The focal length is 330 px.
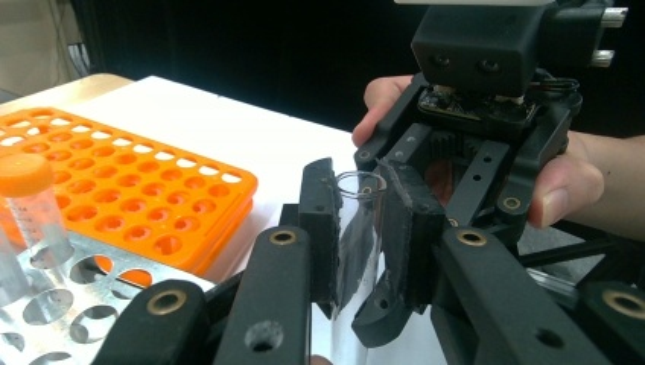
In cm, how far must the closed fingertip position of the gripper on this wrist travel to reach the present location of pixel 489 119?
7.4

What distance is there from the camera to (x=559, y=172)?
0.400 ft

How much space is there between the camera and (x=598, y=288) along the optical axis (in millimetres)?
63

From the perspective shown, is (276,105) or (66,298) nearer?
(66,298)

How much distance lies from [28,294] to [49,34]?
5.791 feet

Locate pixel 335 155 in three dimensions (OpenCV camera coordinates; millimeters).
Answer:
(18, -36, 443)

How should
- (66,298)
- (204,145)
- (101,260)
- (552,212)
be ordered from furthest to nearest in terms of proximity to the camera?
(204,145), (101,260), (66,298), (552,212)

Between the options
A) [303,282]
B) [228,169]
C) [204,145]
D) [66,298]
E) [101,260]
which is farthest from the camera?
[204,145]

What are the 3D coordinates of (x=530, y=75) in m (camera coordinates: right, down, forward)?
(0.085, -0.044, 0.134)

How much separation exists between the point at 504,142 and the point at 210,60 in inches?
49.70

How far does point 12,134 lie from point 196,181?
16.5 cm

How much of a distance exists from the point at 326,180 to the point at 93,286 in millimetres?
140

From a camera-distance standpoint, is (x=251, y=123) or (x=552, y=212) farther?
(x=251, y=123)

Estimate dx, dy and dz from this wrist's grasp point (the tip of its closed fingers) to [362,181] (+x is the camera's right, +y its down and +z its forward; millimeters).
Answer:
(2, -2, -11)

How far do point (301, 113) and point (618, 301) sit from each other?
115.0cm

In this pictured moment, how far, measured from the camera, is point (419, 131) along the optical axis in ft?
0.514

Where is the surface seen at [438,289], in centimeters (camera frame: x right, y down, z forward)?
(2.8, 2.6, 8.0)

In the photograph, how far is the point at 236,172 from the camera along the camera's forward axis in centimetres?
29.8

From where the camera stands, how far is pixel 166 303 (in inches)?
2.39

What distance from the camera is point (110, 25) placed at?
46.72 inches

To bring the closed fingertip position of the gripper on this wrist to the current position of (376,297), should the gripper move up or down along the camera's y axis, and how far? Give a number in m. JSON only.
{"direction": "down", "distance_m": 0.029}

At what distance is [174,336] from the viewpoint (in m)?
0.052

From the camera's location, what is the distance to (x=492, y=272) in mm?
63

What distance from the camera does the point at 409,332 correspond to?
254 millimetres

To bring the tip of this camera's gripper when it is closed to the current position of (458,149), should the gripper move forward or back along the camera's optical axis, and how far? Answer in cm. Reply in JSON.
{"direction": "forward", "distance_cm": 4.4}

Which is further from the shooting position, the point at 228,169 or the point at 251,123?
the point at 251,123

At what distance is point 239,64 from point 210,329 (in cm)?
123.4
